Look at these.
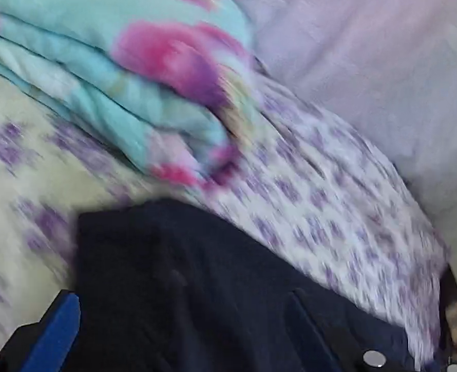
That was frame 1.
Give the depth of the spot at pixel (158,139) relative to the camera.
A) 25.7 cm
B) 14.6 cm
A
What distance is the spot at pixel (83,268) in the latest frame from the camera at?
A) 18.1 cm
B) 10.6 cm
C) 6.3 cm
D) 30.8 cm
A
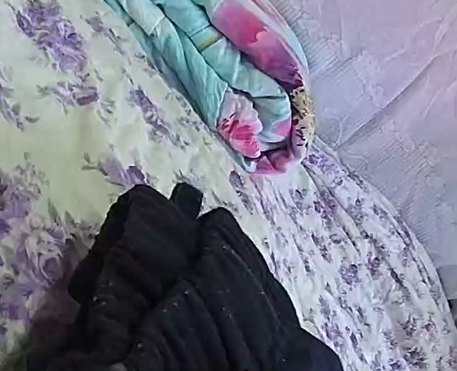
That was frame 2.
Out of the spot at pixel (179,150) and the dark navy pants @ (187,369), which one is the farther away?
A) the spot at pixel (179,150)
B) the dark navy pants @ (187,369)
A
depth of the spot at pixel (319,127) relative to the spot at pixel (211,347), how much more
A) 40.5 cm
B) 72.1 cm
B
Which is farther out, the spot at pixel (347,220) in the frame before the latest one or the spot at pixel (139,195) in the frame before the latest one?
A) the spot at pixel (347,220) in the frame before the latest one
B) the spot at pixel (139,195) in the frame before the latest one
A
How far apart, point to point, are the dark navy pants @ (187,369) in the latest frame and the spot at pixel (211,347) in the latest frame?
1.2 cm
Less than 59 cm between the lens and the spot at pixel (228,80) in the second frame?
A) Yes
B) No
A
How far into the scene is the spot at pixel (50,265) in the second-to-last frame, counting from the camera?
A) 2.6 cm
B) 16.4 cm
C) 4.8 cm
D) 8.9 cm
B
